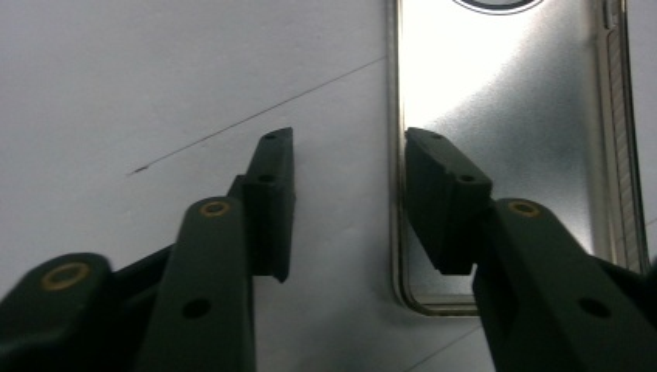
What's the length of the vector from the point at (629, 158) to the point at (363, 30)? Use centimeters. That's roughly 10.4 cm.
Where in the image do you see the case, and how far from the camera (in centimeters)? (502, 117), 11.6 cm
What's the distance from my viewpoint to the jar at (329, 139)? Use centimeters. I can't find the jar in this picture.
